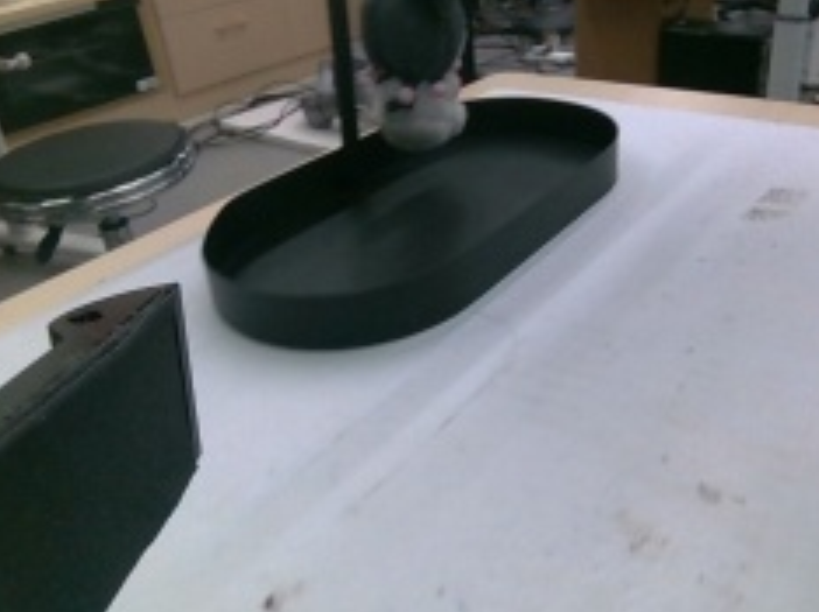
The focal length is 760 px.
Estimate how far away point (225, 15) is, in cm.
284.4
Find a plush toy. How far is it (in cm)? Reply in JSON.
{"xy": [414, 26], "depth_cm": 43.0}
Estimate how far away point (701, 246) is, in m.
0.41
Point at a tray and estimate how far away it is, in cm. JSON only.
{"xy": [351, 250], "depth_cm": 42.9}
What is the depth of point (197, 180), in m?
2.32
